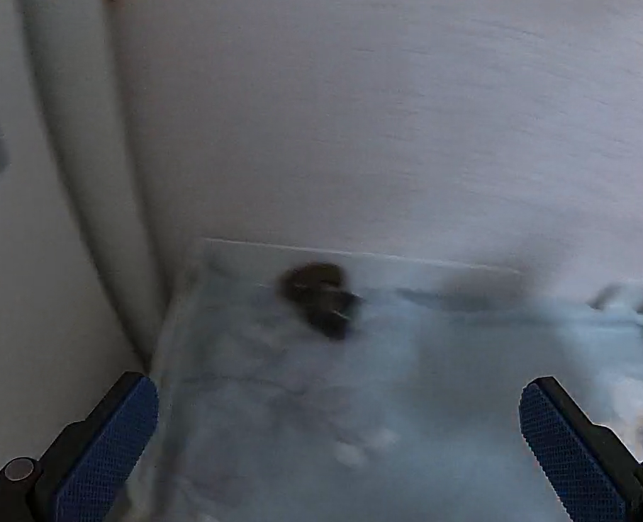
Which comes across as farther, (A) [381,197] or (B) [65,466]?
(A) [381,197]

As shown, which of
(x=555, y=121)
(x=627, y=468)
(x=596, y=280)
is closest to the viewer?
(x=627, y=468)

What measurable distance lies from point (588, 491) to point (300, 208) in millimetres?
263

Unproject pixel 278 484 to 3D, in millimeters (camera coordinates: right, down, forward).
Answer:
(-29, 147, 261)

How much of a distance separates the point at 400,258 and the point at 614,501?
27.8 centimetres

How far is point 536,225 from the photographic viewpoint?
296mm

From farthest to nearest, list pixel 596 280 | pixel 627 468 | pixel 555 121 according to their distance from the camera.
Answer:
pixel 596 280, pixel 555 121, pixel 627 468

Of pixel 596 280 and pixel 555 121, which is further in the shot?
pixel 596 280

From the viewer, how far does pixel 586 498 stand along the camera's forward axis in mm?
66

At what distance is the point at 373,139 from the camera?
264mm

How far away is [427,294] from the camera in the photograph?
352mm

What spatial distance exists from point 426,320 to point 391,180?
132 millimetres

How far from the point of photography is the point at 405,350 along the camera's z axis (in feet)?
1.103

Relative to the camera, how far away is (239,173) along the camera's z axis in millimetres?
288

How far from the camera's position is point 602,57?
0.201m

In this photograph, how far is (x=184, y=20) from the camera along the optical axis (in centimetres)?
21.1

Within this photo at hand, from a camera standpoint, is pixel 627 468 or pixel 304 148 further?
pixel 304 148

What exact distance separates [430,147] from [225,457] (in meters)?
0.244

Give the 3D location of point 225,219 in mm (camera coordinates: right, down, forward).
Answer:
(-71, -31, 316)

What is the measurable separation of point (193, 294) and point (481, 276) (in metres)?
0.231

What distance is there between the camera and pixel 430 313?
14.19 inches

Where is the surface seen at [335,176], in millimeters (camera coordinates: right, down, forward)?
(9, -56, 285)

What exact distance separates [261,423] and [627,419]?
0.317 meters
